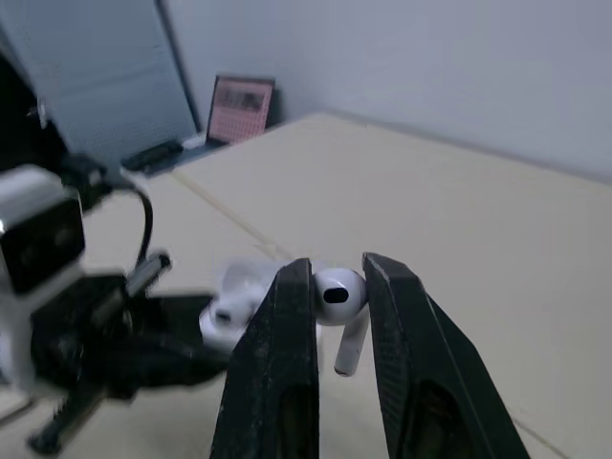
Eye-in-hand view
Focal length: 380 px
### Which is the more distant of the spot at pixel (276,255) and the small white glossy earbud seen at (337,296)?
The spot at pixel (276,255).

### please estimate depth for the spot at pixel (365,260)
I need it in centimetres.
9.5 cm.

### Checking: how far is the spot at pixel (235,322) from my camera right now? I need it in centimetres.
14.8 cm.

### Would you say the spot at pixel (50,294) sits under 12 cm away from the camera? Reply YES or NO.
NO.

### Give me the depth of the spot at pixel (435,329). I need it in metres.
0.067 m.

